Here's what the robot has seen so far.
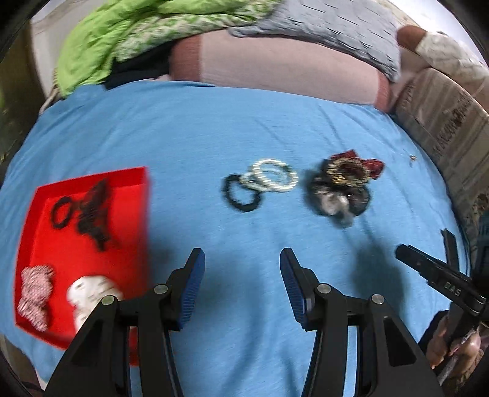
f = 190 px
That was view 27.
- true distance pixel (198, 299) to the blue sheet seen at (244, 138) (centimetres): 26.8
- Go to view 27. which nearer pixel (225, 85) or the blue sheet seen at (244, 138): blue sheet seen at (244, 138)
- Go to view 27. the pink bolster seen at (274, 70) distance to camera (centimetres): 44.6
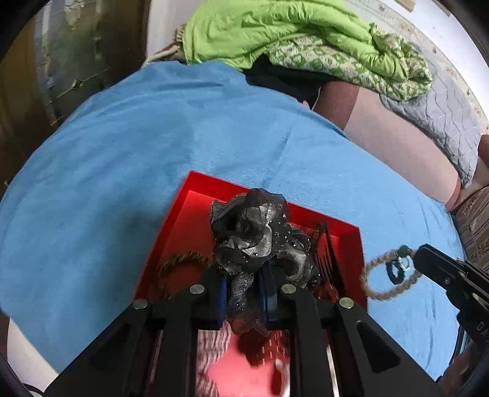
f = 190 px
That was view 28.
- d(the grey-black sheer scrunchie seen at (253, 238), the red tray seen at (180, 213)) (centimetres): 13.3
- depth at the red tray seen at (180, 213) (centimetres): 20.1
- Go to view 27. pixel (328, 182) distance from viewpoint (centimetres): 23.5
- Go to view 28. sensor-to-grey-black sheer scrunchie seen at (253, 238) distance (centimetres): 9.1
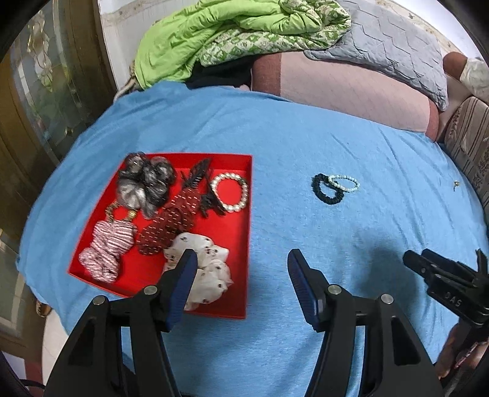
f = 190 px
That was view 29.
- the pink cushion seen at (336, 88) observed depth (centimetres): 47.3
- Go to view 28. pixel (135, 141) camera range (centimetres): 24.9
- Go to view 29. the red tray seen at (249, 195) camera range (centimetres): 25.1
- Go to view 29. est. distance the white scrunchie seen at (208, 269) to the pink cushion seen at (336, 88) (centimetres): 62.9
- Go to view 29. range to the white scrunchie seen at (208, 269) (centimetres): 17.2
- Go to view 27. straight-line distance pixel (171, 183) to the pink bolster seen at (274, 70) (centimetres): 45.5
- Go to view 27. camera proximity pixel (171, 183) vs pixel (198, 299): pixel (198, 299)
